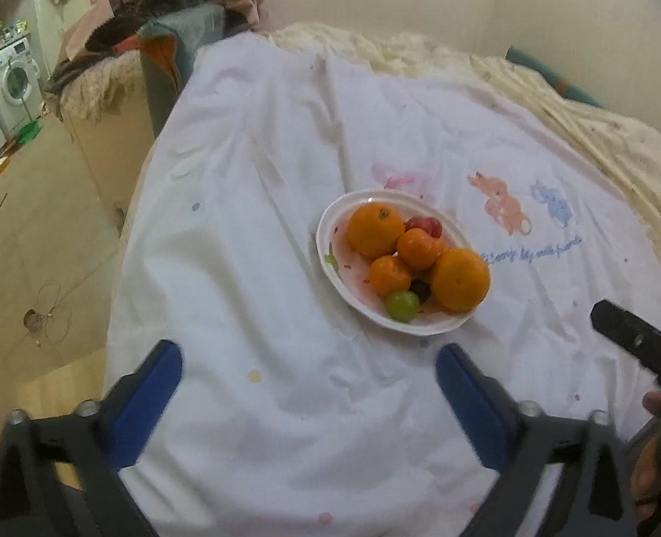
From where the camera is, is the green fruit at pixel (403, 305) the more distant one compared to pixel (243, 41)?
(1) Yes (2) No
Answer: 2
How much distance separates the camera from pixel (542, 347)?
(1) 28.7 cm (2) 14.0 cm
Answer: 1
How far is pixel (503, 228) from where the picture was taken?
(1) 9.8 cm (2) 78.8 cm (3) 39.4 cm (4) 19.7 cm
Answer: 3
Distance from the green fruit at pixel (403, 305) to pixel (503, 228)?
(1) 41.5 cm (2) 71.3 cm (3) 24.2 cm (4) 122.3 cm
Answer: 3
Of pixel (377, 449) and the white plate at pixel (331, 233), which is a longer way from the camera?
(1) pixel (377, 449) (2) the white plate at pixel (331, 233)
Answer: 2
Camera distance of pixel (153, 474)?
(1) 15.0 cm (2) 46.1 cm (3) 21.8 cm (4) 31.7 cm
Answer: 1
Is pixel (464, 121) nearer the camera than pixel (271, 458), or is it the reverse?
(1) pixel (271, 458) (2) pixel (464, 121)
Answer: 1
